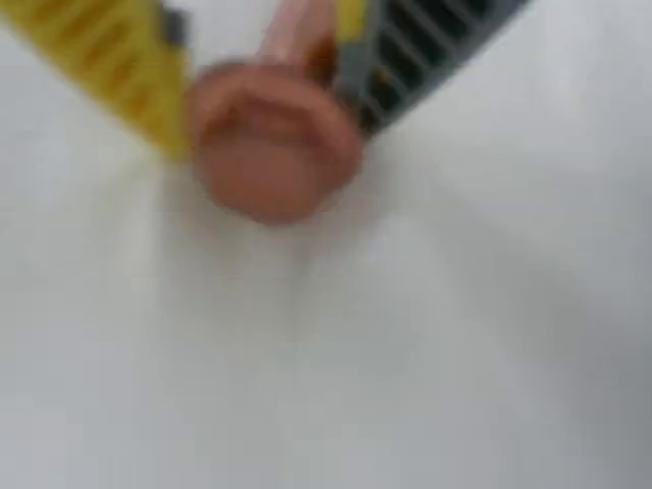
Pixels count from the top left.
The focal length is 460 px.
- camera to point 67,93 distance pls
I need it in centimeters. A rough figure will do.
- 11cm
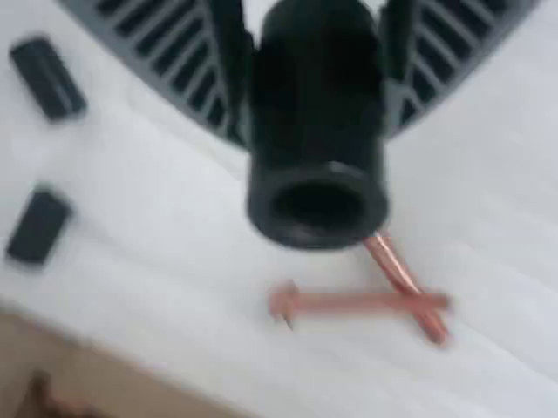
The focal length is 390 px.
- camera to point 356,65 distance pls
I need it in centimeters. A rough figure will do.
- 8cm
